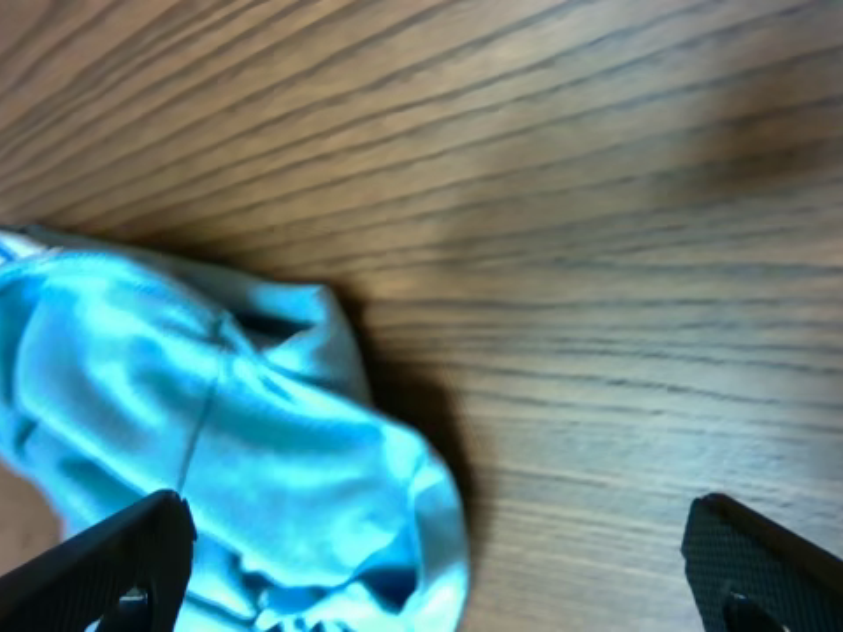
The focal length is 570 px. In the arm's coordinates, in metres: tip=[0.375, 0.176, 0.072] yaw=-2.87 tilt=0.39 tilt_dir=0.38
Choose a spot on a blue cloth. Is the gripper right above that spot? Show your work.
Blue cloth: at (148, 371)
Going straight down, the gripper lands at: (545, 318)
Offset right in the picture ≈ -0.109 m
Offset up in the picture ≈ -0.017 m
Picture right, in the arm's axes = (cos(yaw), sin(yaw)) = (cos(-2.87), sin(-2.87)) = (-0.963, -0.268)
Picture up, in the arm's axes = (-sin(yaw), cos(yaw)) = (0.268, -0.963)
Move = offset right × picture right + offset up × picture up = -0.109 × (-0.963, -0.268) + (-0.017) × (0.268, -0.963) = (0.100, 0.046) m
Goal = tip + move = (0.375, 0.176) + (0.100, 0.046) = (0.475, 0.222) m
Distance to move = √(0.100² + 0.046²) = 0.110 m
Lined up (within 0.02 m)? 0.110 ≥ 0.02, so no
